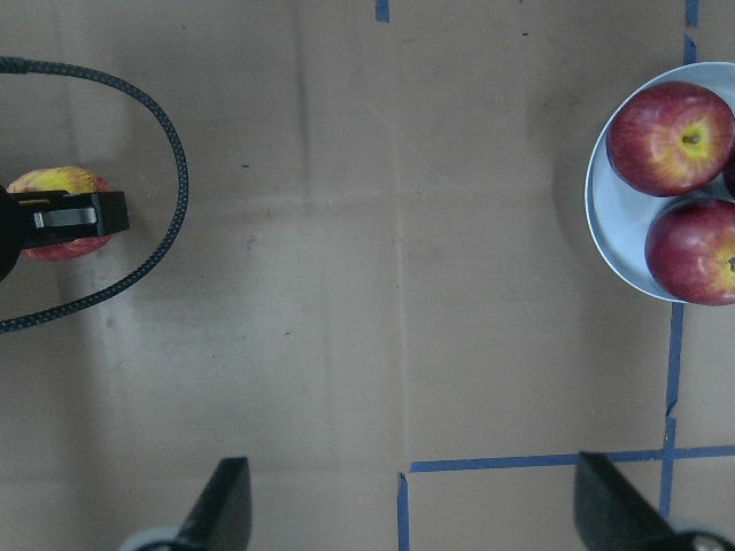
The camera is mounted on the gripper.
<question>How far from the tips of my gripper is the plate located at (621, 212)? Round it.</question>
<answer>About 35 centimeters straight-line.</answer>
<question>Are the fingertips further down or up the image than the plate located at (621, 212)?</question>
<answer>In the image, the fingertips appear further down.</answer>
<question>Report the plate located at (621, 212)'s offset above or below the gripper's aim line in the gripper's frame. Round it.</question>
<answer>Move the gripper 8 centimeters up.</answer>
